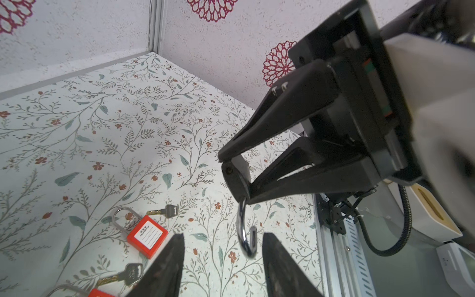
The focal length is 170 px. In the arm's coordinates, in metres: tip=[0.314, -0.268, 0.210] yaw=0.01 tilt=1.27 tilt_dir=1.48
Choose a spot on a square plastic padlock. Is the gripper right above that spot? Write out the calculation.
Square plastic padlock: pixel (146, 237)
Going straight down, the gripper lands at: (171, 293)
Gap right in the image ≈ -0.052 m
Gap up in the image ≈ 0.058 m
Image right, in the arm's axes = (cos(yaw), sin(yaw)) = (cos(0.01), sin(0.01)) = (1.000, 0.010)
Image up, in the arm's axes = (-sin(yaw), cos(yaw)) = (-0.010, 1.000)
Move = gap right × image right + gap up × image up = -0.052 × (1.000, 0.010) + 0.058 × (-0.010, 1.000) = (-0.053, 0.057) m
Goal = tip + move = (0.314, -0.268) + (-0.053, 0.057) = (0.261, -0.211) m
Length of the move = √((-0.053)² + 0.057²) = 0.078 m
Lined up (within 0.02 m)? 0.078 ≥ 0.02, so no
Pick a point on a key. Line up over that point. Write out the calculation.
Key: pixel (169, 211)
Going straight down, the gripper lands at: (171, 293)
Gap right in the image ≈ -0.028 m
Gap up in the image ≈ 0.107 m
Image right, in the arm's axes = (cos(yaw), sin(yaw)) = (cos(0.01), sin(0.01)) = (1.000, 0.010)
Image up, in the arm's axes = (-sin(yaw), cos(yaw)) = (-0.010, 1.000)
Move = gap right × image right + gap up × image up = -0.028 × (1.000, 0.010) + 0.107 × (-0.010, 1.000) = (-0.029, 0.107) m
Goal = tip + move = (0.314, -0.268) + (-0.029, 0.107) = (0.285, -0.161) m
Length of the move = √((-0.029)² + 0.107²) = 0.111 m
Lined up to begin with (within 0.02 m)? 0.111 ≥ 0.02, so no
